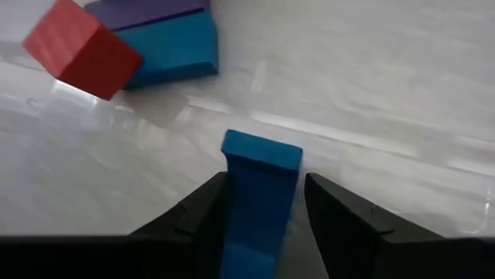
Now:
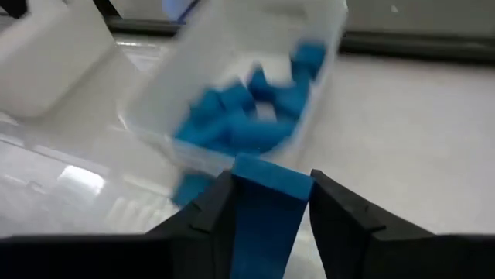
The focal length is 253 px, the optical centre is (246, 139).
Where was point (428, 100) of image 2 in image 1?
out of view
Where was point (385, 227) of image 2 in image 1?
on the gripper
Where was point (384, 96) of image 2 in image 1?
out of view
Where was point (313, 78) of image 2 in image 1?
out of view
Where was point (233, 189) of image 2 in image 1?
on the gripper
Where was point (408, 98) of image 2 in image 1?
out of view
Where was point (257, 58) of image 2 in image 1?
out of view
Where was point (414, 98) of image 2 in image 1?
out of view
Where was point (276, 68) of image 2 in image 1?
out of view
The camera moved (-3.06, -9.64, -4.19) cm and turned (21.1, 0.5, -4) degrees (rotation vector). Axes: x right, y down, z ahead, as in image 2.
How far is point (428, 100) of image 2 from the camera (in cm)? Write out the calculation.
Match in image 1: out of view, so can't triangulate
Depth by eye ~ 24.7 cm
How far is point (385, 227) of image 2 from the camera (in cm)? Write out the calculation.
Match in image 1: it moves with the camera, so can't triangulate
Depth by eye ~ 6.0 cm
